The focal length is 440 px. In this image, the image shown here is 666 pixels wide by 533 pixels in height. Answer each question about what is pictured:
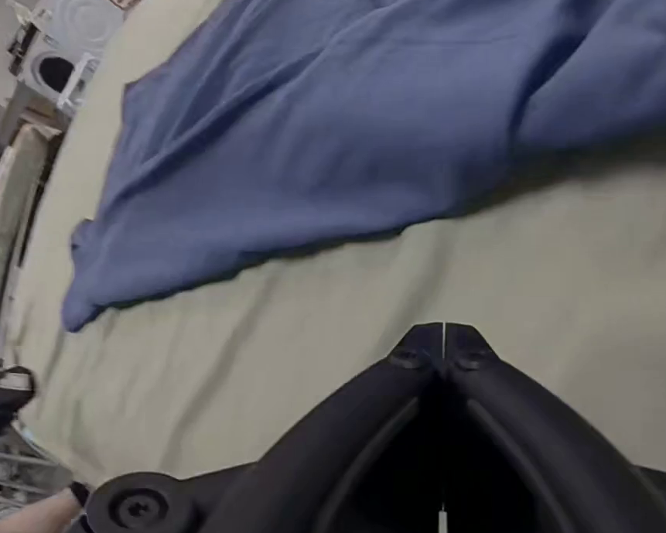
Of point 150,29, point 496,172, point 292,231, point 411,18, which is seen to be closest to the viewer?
point 496,172

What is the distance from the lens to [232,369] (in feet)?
0.811

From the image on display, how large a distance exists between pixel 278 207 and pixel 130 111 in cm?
43.5

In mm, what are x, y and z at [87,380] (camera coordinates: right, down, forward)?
(-257, 130, 419)

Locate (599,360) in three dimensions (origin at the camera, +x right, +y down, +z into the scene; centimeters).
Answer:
(7.9, 3.4, 11.9)

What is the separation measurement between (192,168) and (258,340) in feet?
0.539

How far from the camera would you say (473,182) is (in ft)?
0.536

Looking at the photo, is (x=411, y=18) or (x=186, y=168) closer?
(x=411, y=18)

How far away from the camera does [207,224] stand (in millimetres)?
298

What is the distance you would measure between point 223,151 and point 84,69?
204.2 centimetres

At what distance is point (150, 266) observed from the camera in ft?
1.127

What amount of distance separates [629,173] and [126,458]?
39.3 cm

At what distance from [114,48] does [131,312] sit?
999 millimetres

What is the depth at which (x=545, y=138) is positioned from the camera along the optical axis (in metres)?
0.139

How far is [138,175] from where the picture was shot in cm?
39.3

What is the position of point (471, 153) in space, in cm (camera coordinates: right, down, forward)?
(5.2, -4.2, 15.7)

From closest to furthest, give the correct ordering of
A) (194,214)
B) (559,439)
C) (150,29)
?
(559,439), (194,214), (150,29)

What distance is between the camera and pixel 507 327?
14.4 cm

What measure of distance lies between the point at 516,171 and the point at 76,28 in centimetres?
307.1

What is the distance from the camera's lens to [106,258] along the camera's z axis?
42.1cm

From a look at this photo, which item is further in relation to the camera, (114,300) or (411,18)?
(114,300)

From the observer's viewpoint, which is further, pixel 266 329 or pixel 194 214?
pixel 194 214

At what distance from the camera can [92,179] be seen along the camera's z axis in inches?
23.70
